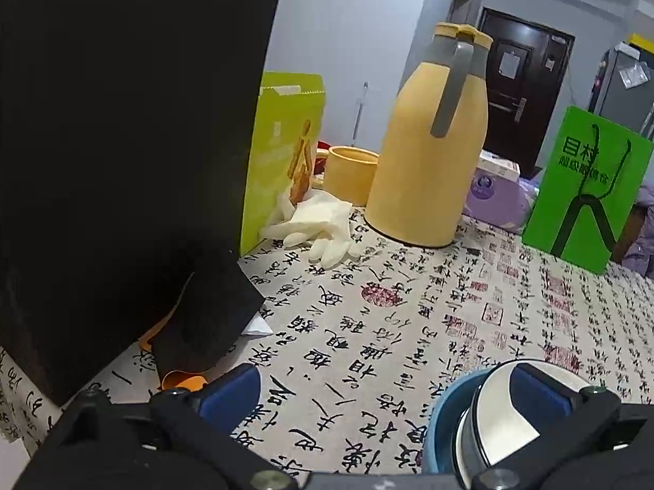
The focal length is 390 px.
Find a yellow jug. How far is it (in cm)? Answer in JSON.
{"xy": [435, 135], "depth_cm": 48.2}
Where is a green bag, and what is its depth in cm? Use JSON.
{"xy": [598, 162], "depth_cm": 60.9}
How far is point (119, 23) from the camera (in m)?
0.148
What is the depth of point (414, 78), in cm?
50.1
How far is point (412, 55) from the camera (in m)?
2.696
